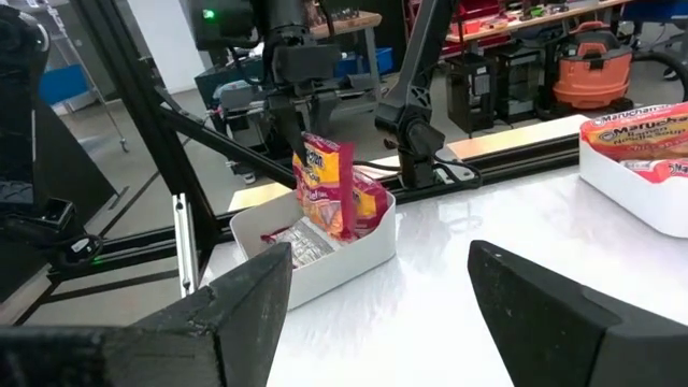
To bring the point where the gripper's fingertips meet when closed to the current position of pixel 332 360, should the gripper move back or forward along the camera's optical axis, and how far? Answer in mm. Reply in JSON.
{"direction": "forward", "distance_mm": 238}

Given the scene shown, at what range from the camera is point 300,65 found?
0.361 meters

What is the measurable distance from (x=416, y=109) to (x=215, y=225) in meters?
0.365

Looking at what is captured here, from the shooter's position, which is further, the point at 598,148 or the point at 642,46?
the point at 642,46

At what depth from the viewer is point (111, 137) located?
4.472 metres

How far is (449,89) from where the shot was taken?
2959mm

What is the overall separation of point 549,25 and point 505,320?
3.397m

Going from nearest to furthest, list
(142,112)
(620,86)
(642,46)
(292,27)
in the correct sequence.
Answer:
(292,27), (142,112), (620,86), (642,46)

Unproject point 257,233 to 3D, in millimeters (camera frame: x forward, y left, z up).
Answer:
(496, 126, -55)

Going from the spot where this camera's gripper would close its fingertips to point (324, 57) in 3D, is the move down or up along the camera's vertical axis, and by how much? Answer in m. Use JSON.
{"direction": "up", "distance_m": 0.162}

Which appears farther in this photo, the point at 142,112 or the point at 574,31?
the point at 574,31

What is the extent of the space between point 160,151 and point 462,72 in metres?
2.609

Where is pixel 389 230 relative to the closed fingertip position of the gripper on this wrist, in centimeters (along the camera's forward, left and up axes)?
(32.1, -4.4, -2.5)

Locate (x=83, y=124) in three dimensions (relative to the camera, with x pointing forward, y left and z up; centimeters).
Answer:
(454.5, 346.6, 93.7)

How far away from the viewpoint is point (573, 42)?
248.9cm

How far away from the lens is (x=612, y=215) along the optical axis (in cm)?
44.0

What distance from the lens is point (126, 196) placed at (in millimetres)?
3190

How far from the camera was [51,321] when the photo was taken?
1.788 meters

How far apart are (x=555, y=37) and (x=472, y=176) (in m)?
2.818

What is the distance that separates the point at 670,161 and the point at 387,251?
0.330 m

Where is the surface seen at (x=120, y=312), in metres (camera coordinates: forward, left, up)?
(1.738, 1.134, -0.591)

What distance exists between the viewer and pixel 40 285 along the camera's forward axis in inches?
82.85

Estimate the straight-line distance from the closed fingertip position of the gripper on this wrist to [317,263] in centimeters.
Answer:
29.5

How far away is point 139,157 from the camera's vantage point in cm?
387.4

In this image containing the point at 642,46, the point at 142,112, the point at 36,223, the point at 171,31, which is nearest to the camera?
the point at 142,112

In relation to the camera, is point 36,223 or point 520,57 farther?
point 520,57

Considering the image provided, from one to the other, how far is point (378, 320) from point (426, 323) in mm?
51
